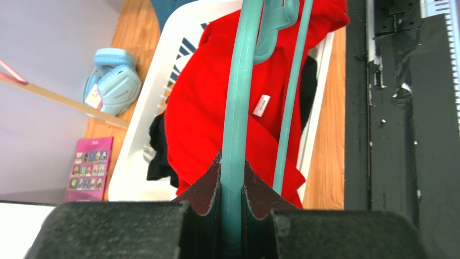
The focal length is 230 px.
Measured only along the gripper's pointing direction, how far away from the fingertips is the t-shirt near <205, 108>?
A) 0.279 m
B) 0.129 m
B) 0.129 m
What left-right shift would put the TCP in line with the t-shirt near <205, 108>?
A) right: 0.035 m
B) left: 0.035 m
B) left: 0.035 m
